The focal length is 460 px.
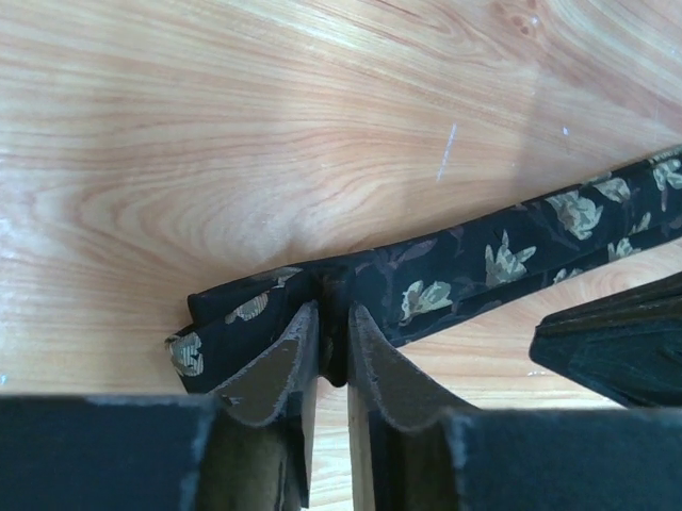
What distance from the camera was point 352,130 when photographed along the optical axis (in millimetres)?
161

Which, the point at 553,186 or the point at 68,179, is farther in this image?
the point at 553,186

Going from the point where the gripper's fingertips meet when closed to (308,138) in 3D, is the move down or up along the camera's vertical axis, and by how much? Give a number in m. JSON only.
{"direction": "up", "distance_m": 0.058}

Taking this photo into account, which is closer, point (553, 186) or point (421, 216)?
point (421, 216)

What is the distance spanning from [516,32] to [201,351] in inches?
6.79

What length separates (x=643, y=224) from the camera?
232 millimetres

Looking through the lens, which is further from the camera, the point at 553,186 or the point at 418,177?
the point at 553,186

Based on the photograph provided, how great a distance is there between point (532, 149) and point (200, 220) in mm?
147

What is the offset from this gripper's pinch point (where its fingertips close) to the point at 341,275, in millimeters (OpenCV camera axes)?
(3, -12, 1)

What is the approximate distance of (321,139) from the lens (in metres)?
0.156

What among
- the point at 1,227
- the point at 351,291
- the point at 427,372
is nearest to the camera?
the point at 1,227

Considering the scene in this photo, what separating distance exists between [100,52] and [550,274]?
19.5cm

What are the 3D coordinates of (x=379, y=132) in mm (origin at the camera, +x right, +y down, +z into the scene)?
(14, -44, 166)

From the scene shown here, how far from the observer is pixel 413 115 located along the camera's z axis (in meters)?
0.172

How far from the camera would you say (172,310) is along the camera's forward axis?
143 mm

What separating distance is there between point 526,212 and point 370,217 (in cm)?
7.3

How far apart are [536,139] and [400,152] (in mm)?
74

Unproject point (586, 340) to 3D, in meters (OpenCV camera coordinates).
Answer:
(0.071, 0.024, 0.132)

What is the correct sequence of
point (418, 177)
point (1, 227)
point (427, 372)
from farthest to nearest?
point (427, 372) > point (418, 177) > point (1, 227)

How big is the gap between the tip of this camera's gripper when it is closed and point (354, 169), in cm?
5.2

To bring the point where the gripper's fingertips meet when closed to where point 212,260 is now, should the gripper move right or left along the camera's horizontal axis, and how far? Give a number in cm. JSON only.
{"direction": "left", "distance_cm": 3.8}

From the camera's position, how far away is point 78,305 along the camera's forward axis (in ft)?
0.426

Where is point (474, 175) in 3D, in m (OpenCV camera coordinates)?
(0.055, -0.033, 0.191)

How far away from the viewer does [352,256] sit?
0.166 metres

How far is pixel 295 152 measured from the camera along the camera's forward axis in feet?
0.500

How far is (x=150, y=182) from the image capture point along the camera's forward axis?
0.436 feet

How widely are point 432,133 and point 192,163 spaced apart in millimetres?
91
